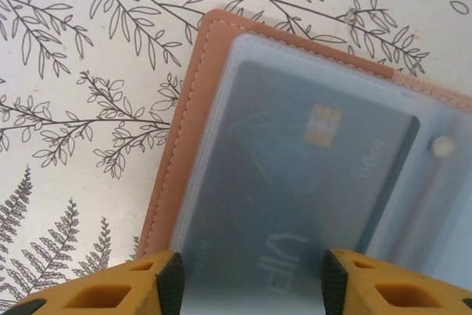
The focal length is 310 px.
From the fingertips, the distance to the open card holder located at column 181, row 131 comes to 4.7 centimeters.
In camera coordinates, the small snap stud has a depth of 8.9 centimeters.
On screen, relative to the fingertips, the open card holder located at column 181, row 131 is higher.
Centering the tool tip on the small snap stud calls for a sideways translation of 5.5 centimeters to the right.
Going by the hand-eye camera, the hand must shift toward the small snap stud up.
